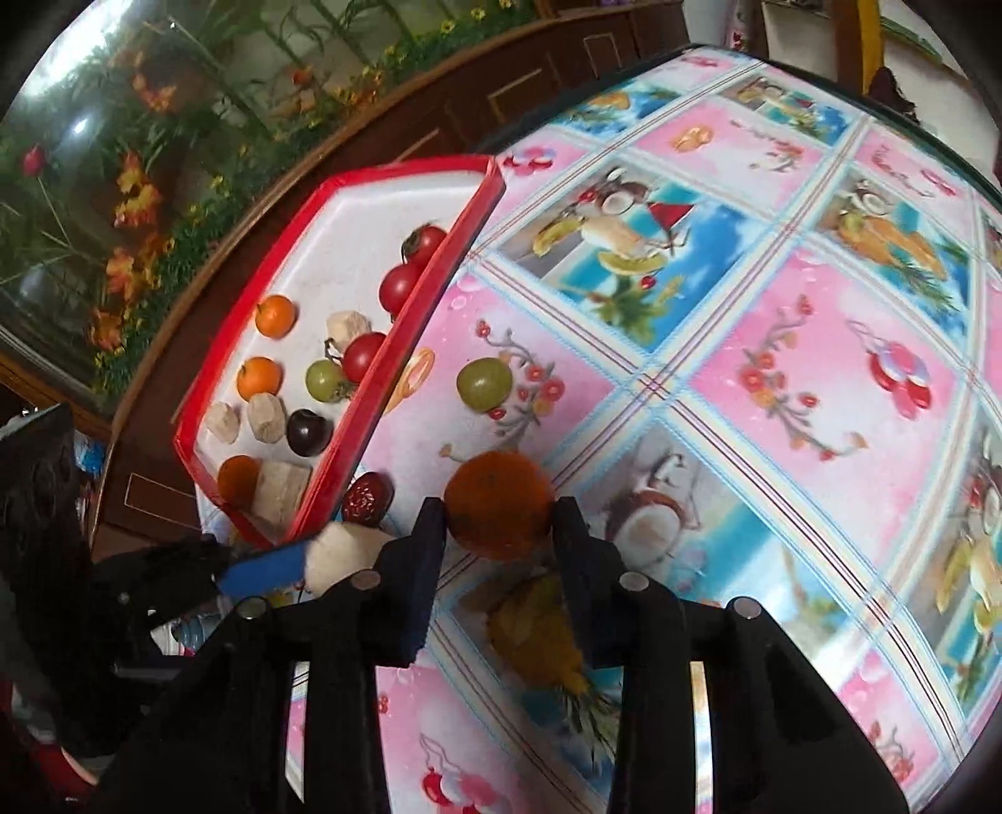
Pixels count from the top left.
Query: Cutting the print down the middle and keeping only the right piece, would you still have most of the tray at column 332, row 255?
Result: No.
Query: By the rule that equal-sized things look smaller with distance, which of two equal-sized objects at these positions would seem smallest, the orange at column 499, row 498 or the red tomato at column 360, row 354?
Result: The red tomato.
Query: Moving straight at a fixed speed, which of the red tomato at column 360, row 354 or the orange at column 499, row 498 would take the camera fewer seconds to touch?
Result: The orange.
